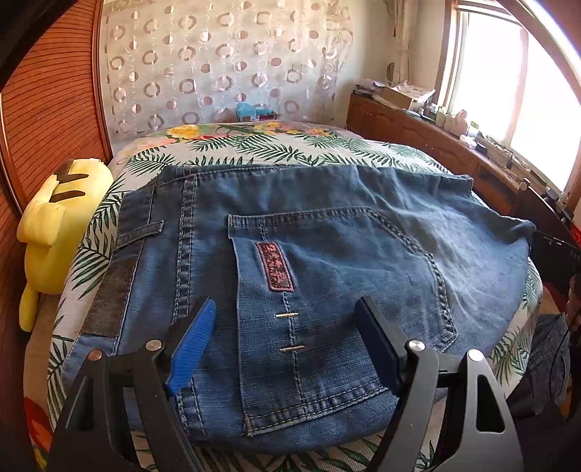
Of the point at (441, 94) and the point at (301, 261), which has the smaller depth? Between the point at (441, 94) and the point at (301, 261), the one more in the foreground is the point at (301, 261).
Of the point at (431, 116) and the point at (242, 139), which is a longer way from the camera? Checking the point at (431, 116) against the point at (242, 139), the farther from the camera turns out to be the point at (431, 116).
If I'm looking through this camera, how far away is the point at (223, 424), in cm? The z-distance from the camera to the point at (223, 424) is 7.5cm.
